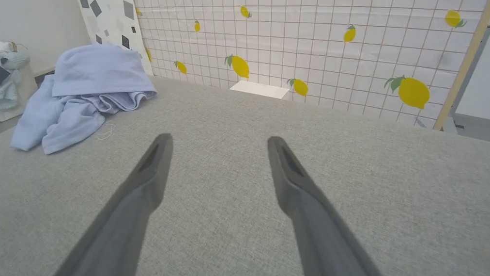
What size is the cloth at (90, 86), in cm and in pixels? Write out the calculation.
Actual size ≈ 22.8 cm
Edge pixels: (15, 130), (139, 58)
Size in the image = √((139 − 15)² + (130 − 58)²) = 143 px
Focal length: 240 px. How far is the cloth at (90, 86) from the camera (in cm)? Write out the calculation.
Distance = focal length × actual size ÷ size in the image = 240 × 22.8 ÷ 143 = 38.3 cm
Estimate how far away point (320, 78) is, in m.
0.830
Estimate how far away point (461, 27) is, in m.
0.562
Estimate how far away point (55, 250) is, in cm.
21.0
